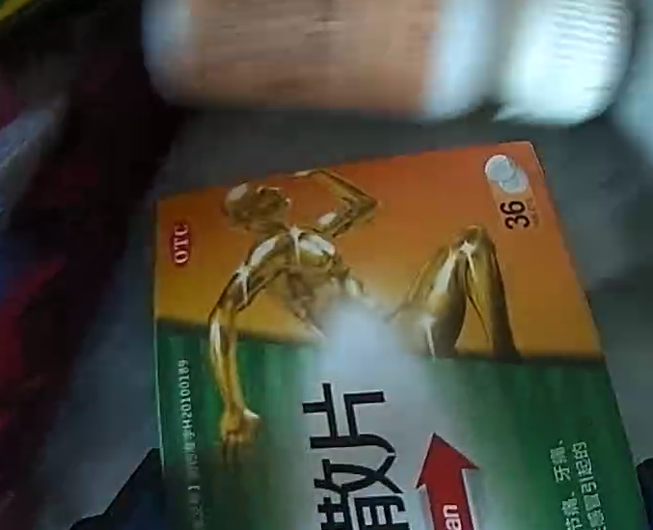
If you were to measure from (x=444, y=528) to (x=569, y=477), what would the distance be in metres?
0.023

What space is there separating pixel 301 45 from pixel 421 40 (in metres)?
0.024

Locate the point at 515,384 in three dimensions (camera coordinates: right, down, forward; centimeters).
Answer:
(3.3, 2.1, 9.8)

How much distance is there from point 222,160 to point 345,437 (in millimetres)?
81

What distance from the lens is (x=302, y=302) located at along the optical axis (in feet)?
0.359

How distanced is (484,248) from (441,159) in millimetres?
22

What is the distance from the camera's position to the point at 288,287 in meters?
0.111

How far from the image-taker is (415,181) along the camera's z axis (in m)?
0.118

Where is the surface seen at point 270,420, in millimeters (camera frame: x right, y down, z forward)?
(-10, 27, 100)

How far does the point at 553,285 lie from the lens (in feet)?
0.346

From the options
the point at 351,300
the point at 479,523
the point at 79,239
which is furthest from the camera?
the point at 79,239

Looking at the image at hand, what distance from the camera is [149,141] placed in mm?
146

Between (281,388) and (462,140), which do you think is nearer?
(281,388)

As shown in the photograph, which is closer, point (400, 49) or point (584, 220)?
point (400, 49)

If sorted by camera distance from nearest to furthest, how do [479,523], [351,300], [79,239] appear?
[479,523], [351,300], [79,239]

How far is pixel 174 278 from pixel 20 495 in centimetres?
6.2

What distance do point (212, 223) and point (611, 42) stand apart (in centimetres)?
8.9

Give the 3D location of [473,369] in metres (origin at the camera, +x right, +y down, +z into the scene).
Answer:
(0.025, 0.018, 0.100)

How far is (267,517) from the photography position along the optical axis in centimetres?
9.3

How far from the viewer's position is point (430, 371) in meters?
0.101

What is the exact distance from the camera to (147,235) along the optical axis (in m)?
0.141

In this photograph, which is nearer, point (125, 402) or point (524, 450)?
point (524, 450)

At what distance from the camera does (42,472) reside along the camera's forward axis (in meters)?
0.118
